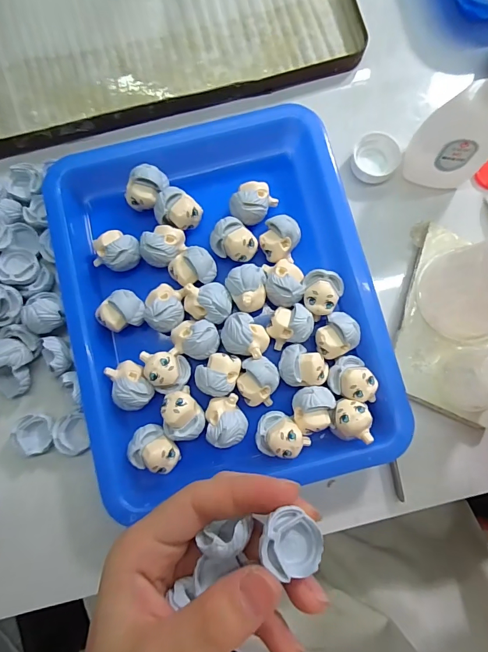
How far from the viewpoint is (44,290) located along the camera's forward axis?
0.765 feet

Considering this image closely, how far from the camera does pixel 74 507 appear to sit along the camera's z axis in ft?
0.75

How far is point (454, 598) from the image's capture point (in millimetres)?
285

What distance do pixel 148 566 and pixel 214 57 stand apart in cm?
30.5

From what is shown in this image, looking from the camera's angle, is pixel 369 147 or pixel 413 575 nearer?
pixel 369 147

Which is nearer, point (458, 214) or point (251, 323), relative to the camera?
point (251, 323)

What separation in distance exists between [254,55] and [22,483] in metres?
0.32

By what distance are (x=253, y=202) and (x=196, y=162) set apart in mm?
53

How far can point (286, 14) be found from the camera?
0.865 feet

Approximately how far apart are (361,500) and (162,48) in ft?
1.06

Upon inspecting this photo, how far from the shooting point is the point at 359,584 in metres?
0.28

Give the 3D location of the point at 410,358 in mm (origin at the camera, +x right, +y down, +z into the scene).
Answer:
(101, 20, 230)

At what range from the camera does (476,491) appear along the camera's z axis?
0.748 ft

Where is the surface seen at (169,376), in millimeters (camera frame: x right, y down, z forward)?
(-41, 28, 210)

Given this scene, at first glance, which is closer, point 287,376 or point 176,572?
point 176,572

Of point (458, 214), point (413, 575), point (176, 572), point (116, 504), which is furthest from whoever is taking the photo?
point (413, 575)

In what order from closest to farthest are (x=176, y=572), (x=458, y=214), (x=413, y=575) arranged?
1. (x=176, y=572)
2. (x=458, y=214)
3. (x=413, y=575)

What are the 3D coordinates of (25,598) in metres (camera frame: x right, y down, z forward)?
(-0.127, 0.158, 0.220)

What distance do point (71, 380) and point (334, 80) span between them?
0.859ft

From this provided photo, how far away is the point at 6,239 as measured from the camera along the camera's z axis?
22.6 centimetres

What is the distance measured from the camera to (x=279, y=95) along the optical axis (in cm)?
26.4

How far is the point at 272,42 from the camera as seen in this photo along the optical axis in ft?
0.86

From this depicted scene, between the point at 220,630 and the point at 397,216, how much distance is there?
9.51 inches
